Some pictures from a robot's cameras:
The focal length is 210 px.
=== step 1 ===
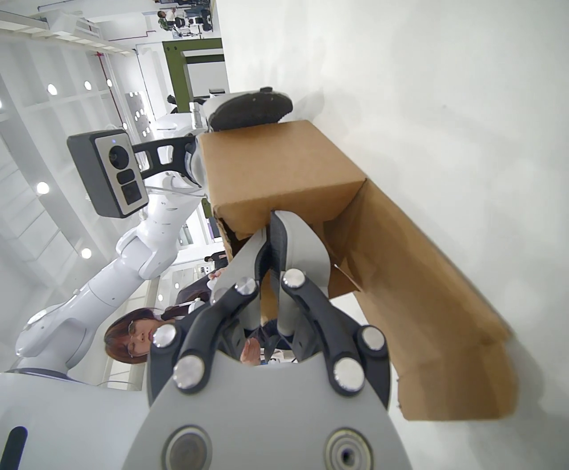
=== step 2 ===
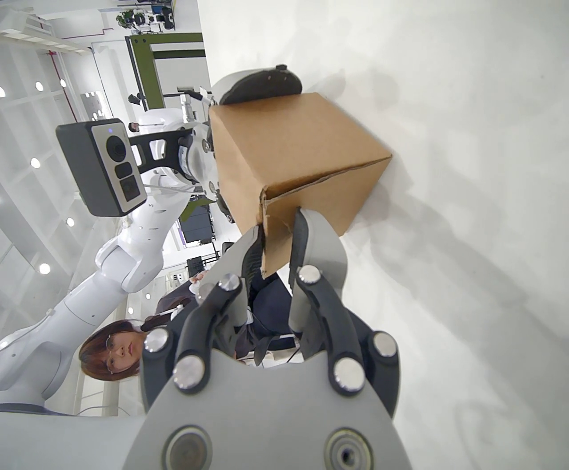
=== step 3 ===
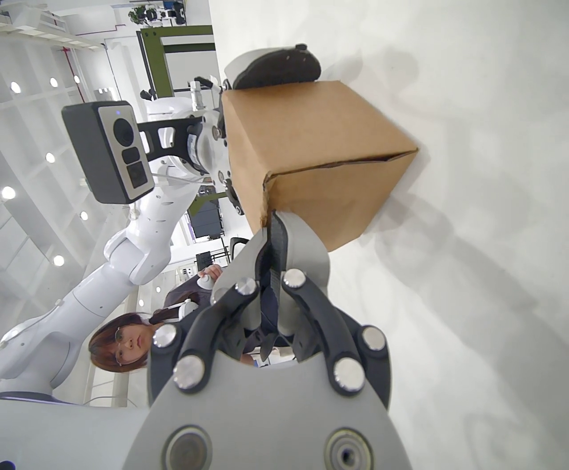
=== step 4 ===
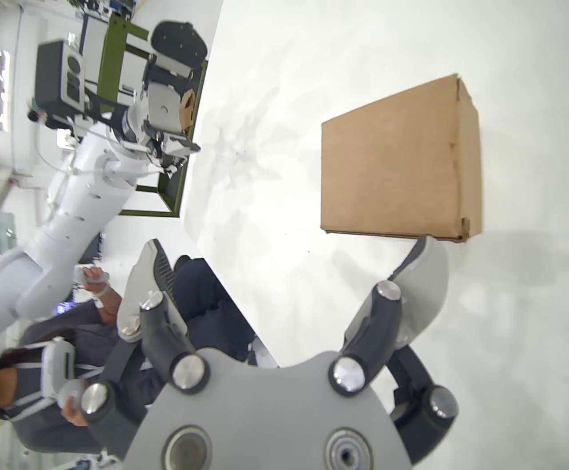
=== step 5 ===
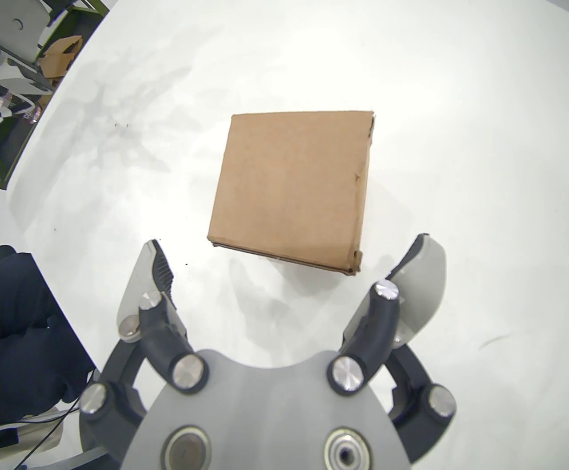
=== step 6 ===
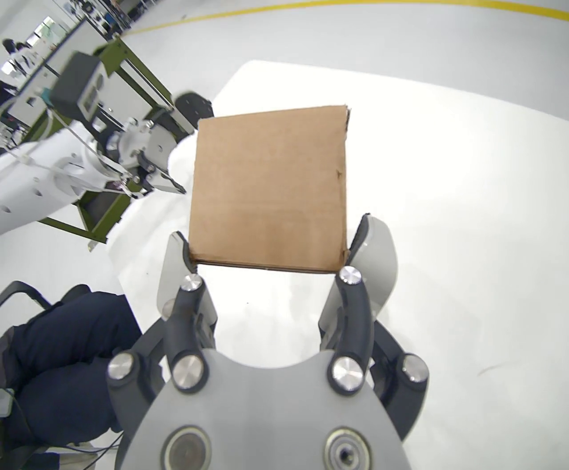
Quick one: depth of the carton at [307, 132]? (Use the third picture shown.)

Approximately 0.10 m.

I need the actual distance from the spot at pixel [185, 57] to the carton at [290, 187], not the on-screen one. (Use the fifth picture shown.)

Approximately 0.26 m.

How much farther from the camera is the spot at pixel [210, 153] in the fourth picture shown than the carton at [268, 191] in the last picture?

0.35 m.

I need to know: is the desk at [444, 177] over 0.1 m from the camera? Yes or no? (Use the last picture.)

Yes.

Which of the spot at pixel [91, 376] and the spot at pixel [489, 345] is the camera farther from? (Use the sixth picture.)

The spot at pixel [91, 376].

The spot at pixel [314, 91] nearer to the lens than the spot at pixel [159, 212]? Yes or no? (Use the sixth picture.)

Yes.

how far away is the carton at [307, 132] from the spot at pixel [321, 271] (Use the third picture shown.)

Approximately 0.07 m.

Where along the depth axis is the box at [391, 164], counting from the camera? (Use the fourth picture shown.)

Approximately 0.12 m.

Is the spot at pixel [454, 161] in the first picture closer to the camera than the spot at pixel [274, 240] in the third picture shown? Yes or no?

Yes.

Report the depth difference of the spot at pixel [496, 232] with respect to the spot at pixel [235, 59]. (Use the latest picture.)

Approximately -1.48 m.

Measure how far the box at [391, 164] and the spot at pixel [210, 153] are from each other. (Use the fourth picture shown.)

Approximately 0.41 m.

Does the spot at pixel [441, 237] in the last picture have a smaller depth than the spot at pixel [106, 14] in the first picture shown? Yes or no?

Yes.

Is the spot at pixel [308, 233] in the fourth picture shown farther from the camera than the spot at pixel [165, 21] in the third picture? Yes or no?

No.

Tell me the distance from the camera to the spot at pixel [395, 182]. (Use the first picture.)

Approximately 0.09 m.

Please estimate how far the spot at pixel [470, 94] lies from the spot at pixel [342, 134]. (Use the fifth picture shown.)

Approximately 0.15 m.

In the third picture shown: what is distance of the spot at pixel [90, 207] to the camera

Approximately 5.22 m.

